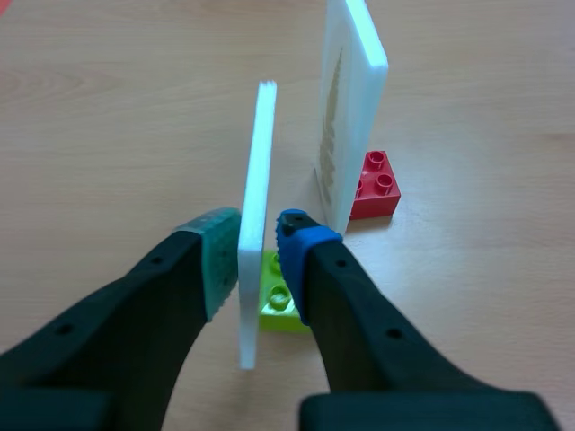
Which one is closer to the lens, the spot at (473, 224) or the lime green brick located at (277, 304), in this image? lime green brick located at (277, 304)
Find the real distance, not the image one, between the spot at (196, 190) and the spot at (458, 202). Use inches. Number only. 6.2
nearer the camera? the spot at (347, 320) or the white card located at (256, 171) spot at (347, 320)
